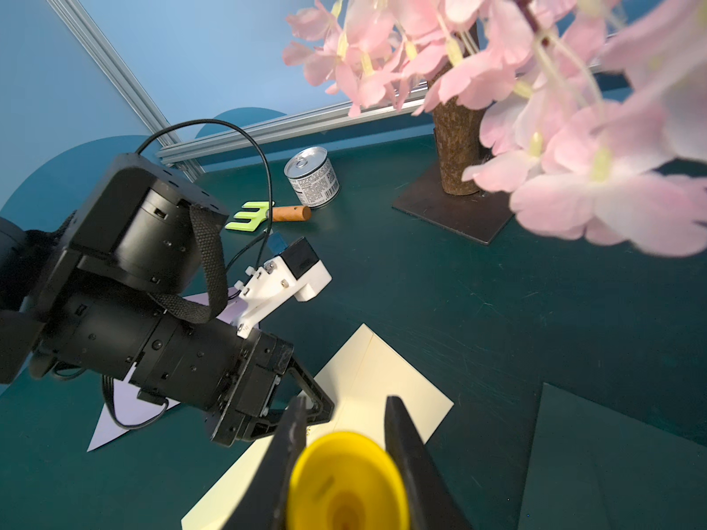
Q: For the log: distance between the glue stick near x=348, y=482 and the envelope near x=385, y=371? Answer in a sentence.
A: They're about 0.219 m apart.
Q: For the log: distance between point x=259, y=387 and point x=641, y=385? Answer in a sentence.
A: They're about 0.269 m apart.
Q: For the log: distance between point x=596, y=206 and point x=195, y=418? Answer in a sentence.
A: They're about 0.377 m apart.
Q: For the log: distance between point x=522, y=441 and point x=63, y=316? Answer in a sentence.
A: They're about 0.303 m apart.
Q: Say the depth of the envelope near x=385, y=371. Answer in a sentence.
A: I'd say 0.289 m.
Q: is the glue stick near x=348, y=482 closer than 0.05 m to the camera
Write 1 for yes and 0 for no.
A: 0
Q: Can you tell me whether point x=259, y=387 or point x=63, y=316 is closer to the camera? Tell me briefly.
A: Point x=63, y=316, it seems.
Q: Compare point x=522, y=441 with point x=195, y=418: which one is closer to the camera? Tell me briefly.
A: Looks like point x=522, y=441.
